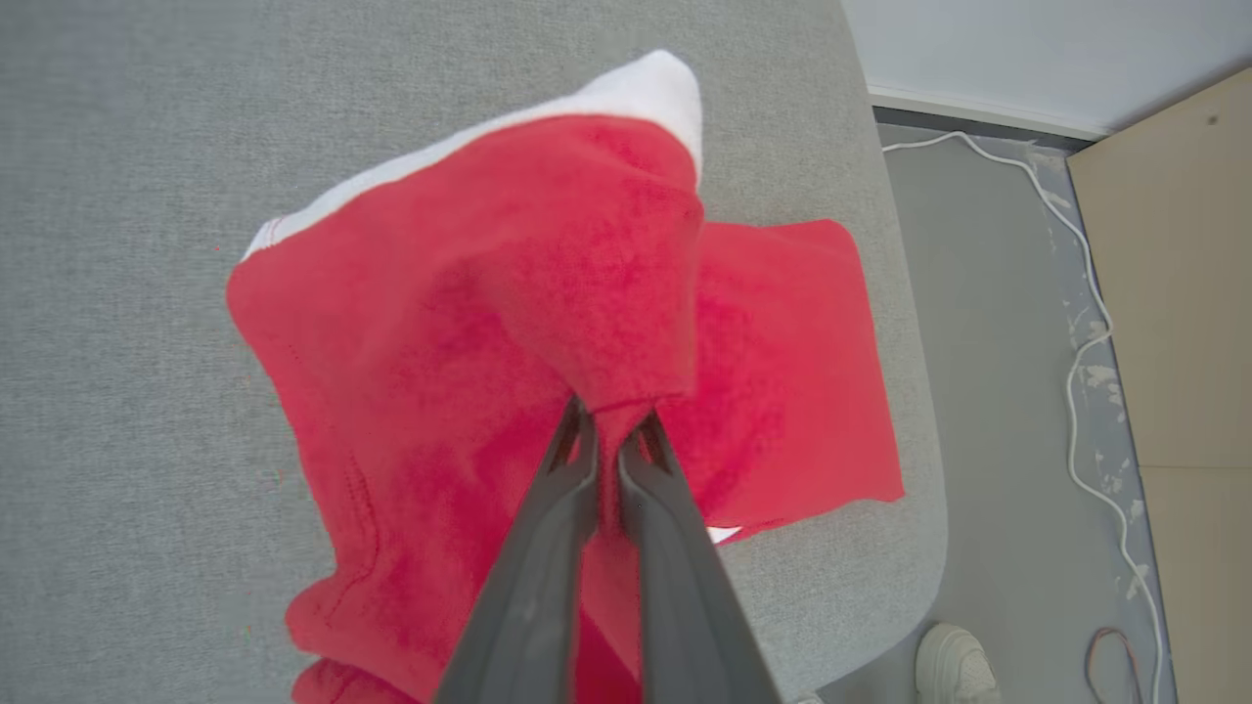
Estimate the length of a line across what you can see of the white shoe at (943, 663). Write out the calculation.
Real size ≈ 8.9 cm
Endpoints: (916, 663), (989, 663)
Size in pixels = 989 - 916 = 73 px
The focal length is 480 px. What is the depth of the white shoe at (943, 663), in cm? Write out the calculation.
Depth = focal length × real size / size in pixels = 480 × 8.9 / 73 = 58.5 cm
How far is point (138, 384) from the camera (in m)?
0.172
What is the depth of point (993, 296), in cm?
81.7
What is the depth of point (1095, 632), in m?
0.767
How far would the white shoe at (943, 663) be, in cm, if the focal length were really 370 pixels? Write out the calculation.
Depth = focal length × real size / size in pixels = 370 × 8.9 / 73 = 45.1 cm
